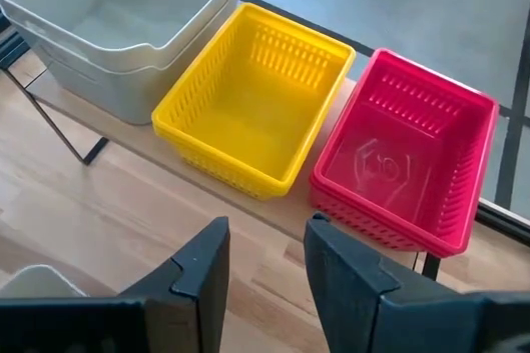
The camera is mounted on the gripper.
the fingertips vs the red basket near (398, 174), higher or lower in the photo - lower
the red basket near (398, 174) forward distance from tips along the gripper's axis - 0.19 meters
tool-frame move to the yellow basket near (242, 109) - left 0.01 meters / up 0.00 meters / forward 0.23 meters
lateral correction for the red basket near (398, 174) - right
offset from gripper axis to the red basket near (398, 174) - right 0.14 meters / down 0.05 meters
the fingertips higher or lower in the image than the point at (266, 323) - higher
